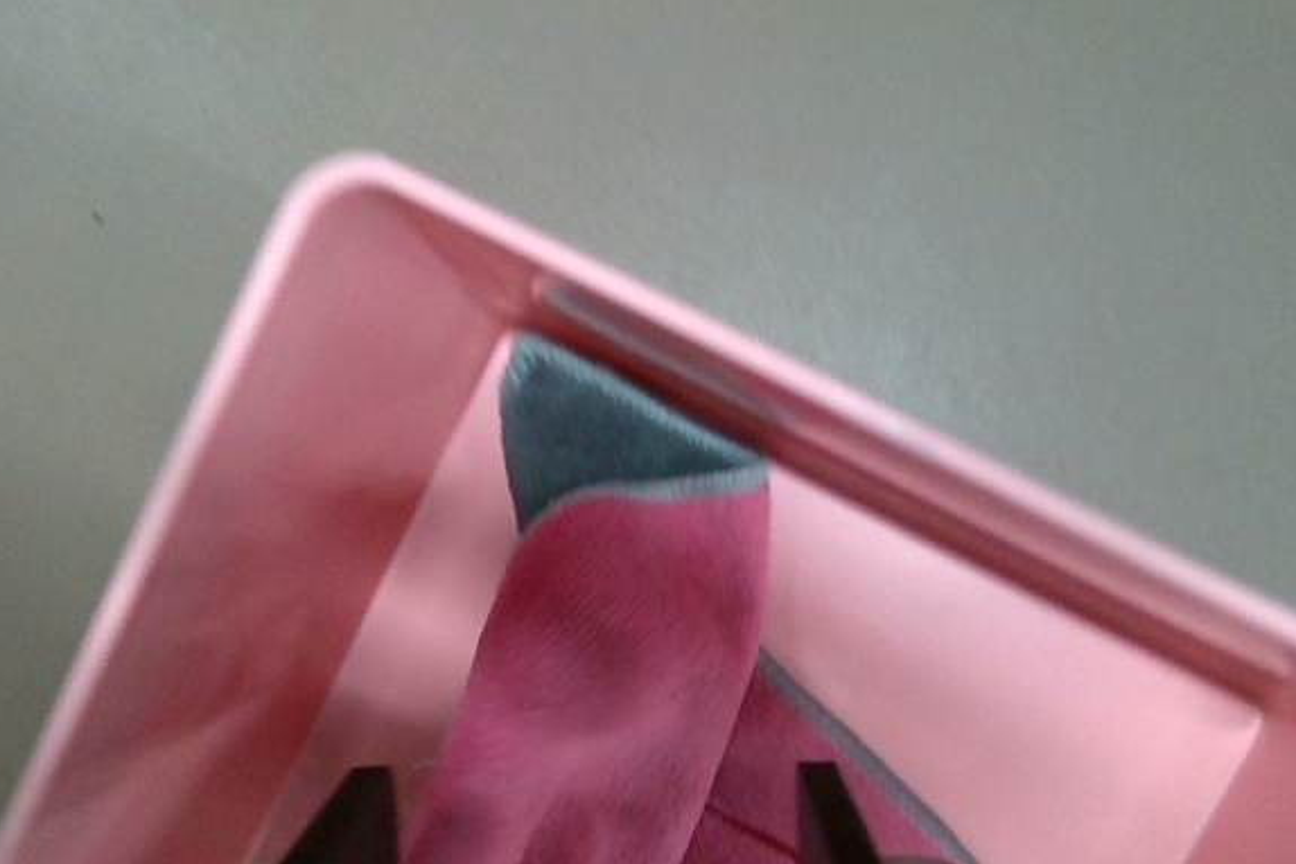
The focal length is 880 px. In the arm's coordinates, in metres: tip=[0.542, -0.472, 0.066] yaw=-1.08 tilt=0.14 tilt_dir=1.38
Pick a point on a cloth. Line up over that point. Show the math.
Cloth: at (601, 831)
Where the gripper would land: (615, 749)
Gap right in the image ≈ -0.003 m
Gap up in the image ≈ -0.018 m
Image right, in the arm's axes = (cos(yaw), sin(yaw)) = (cos(-1.08), sin(-1.08)) = (0.471, -0.882)
Image up, in the arm's axes = (-sin(yaw), cos(yaw)) = (0.882, 0.471)
Move = gap right × image right + gap up × image up = -0.003 × (0.471, -0.882) + (-0.018) × (0.882, 0.471) = (-0.017, -0.006) m
Goal = tip + move = (0.542, -0.472) + (-0.017, -0.006) = (0.525, -0.478) m
Length of the move = √((-0.017)² + (-0.006)²) = 0.018 m
Already lined up (within 0.02 m)? 0.018 < 0.02, so yes
